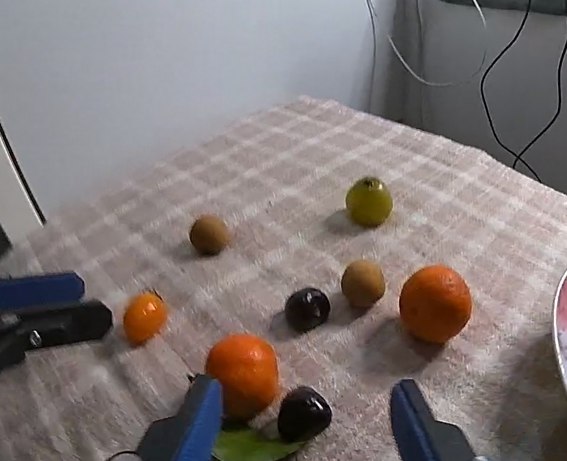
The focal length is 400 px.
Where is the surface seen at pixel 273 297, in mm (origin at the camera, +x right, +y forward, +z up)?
(-6, 236, -39)

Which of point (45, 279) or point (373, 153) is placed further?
point (373, 153)

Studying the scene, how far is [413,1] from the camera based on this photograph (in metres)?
0.579

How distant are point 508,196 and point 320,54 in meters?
0.348

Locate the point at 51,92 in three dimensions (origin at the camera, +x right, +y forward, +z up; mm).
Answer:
(-217, 317, 137)

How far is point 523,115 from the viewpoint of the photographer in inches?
20.18

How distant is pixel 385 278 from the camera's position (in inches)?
9.44

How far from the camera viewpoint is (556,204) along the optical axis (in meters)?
0.284

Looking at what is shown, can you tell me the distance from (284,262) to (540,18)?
0.508m

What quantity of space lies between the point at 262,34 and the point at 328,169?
228mm

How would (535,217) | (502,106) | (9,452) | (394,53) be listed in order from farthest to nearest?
1. (394,53)
2. (502,106)
3. (535,217)
4. (9,452)

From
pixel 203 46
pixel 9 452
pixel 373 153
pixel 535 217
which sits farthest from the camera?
pixel 203 46

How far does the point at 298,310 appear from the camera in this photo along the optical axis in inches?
8.27

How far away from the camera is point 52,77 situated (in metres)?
0.313

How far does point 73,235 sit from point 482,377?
324mm

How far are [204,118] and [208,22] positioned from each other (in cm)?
11.3

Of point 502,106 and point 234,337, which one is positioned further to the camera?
point 502,106

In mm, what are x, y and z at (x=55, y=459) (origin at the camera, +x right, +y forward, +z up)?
(-121, 159, -113)

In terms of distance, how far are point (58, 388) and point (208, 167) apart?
0.241 metres

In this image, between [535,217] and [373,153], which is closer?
[535,217]

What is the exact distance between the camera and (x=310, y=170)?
1.145ft

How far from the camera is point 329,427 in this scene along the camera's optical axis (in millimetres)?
165

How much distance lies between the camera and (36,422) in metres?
0.177
